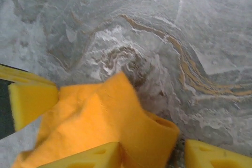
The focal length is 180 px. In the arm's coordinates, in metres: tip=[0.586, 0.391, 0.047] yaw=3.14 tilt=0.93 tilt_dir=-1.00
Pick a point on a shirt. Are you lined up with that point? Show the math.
Shirt: pixel (108, 123)
Where the gripper would land if lowered vertically: (153, 149)
Offset right in the picture: about -0.022 m
Offset up in the picture: about 0.014 m
Picture right, in the arm's axes = (cos(yaw), sin(yaw)) = (cos(3.14), sin(3.14)) = (-1.000, 0.002)
Picture up, in the arm's axes = (-sin(yaw), cos(yaw)) = (-0.002, -1.000)
Move = offset right * picture right + offset up * picture up = -0.022 * (-1.000, 0.002) + 0.014 * (-0.002, -1.000) = (0.022, -0.014) m
Goal = tip + move = (0.586, 0.391) + (0.022, -0.014) = (0.608, 0.377) m
Distance to move = sqrt(0.022^2 + (-0.014)^2) = 0.026 m
Lined up (within 0.02 m)? 0.026 >= 0.02, so no
